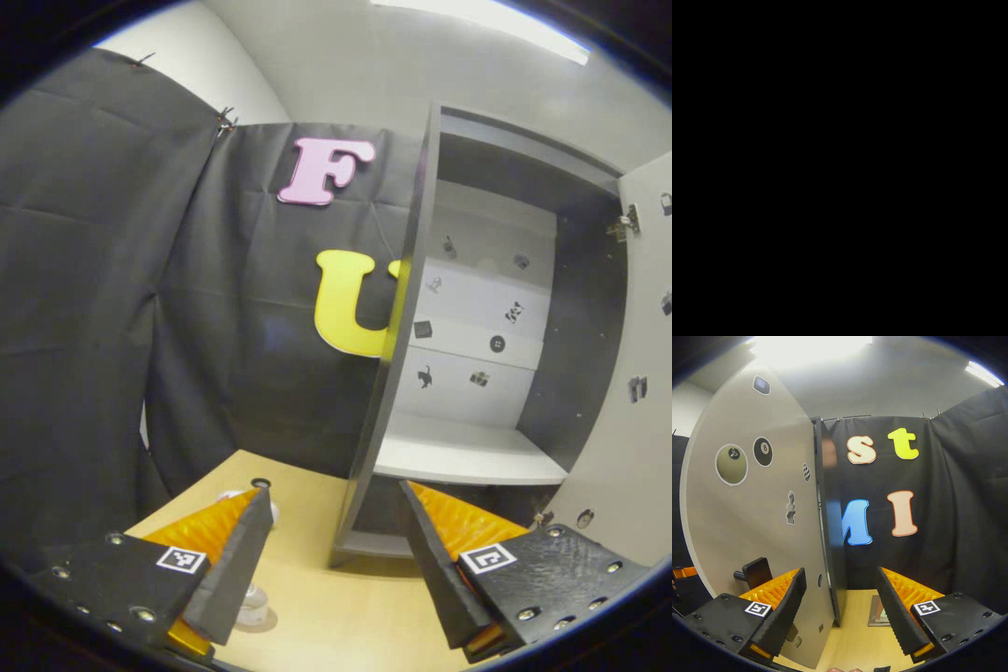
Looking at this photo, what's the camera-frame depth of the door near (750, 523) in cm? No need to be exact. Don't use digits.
sixteen centimetres

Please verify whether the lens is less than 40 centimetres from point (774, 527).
yes

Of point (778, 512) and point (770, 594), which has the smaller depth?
point (770, 594)

